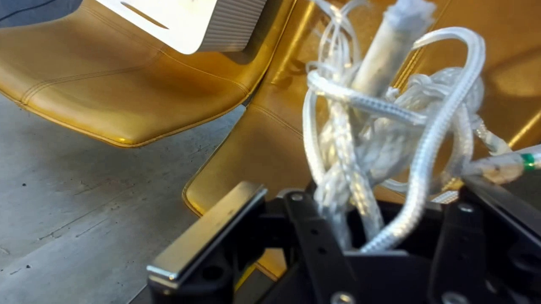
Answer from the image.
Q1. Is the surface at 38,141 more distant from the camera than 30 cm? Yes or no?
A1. yes

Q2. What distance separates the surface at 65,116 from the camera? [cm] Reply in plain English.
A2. Relative to the camera, the surface at 65,116 sits at a depth of 39.5 cm.

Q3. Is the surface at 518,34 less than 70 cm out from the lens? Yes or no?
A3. yes

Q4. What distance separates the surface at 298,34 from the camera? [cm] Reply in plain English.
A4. The surface at 298,34 sits 53.9 cm from the camera.

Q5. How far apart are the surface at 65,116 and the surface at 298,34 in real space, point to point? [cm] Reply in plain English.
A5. Going straight from the surface at 65,116 to the surface at 298,34 covers 37.7 cm.

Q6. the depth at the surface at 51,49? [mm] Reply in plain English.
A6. The surface at 51,49 sits 504 mm from the camera.

